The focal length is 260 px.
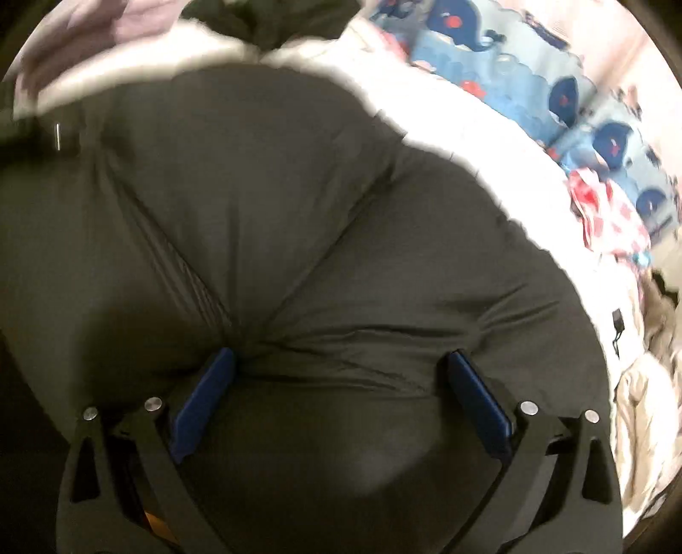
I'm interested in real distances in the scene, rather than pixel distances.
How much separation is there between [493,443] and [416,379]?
5.3cm

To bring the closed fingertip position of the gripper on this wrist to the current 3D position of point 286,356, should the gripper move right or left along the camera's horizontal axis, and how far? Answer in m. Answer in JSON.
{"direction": "left", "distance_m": 0.025}

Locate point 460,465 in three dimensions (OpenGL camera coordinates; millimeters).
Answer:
(56, -86, -90)

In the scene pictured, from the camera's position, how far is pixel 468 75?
2.051ft

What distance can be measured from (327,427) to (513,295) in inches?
4.96

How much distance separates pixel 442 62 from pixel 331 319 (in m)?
0.98

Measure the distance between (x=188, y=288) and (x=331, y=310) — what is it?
72 mm

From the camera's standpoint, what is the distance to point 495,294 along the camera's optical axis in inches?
5.25

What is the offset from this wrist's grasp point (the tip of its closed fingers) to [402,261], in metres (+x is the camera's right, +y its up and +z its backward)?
(0.031, 0.046, -0.004)

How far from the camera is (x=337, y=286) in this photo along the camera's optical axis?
0.13 meters

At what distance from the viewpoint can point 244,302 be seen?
12.1cm

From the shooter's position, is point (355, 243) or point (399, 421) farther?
point (355, 243)

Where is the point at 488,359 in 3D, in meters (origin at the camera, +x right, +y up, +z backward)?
(0.081, -0.044, -0.123)

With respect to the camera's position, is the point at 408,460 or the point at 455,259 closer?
the point at 408,460

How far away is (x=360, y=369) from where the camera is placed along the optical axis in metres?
0.11

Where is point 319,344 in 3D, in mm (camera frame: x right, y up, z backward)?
(-9, -30, -116)

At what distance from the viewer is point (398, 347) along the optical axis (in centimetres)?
11.9

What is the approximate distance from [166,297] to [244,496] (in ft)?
0.32

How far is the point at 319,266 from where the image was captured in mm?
132

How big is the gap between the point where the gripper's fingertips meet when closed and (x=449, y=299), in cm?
6.2

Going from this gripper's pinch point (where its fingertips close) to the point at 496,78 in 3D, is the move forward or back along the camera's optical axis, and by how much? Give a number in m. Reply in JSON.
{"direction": "forward", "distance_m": 0.466}

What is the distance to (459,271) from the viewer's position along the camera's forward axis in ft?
0.44

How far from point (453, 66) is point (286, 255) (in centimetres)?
96.4

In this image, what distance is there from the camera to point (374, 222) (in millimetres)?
142
